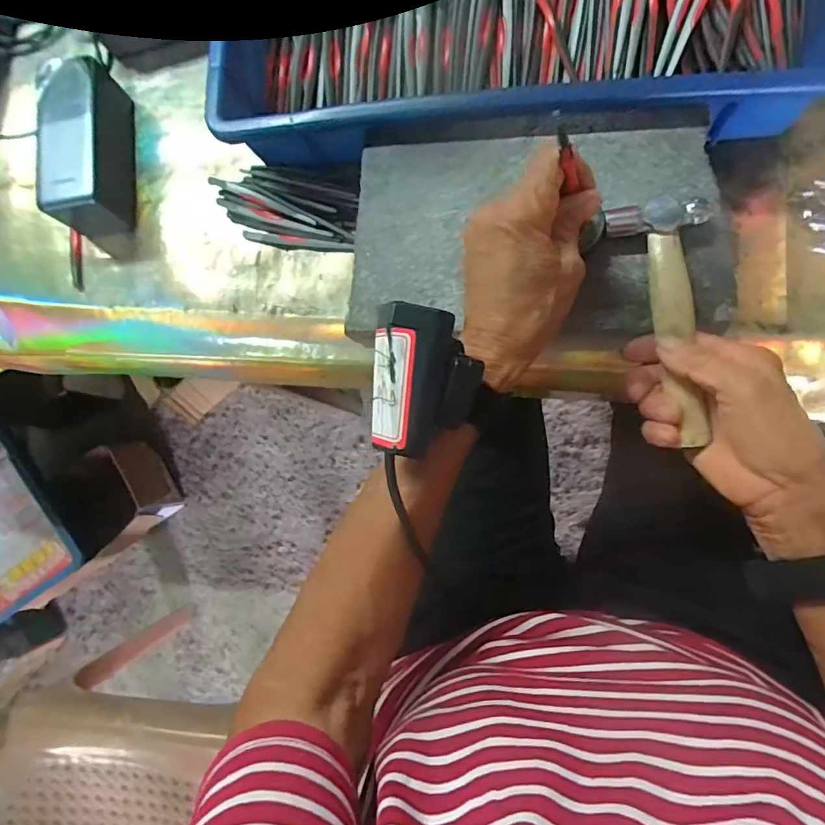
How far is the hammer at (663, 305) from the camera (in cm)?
30.0
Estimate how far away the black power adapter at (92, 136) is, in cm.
41.9
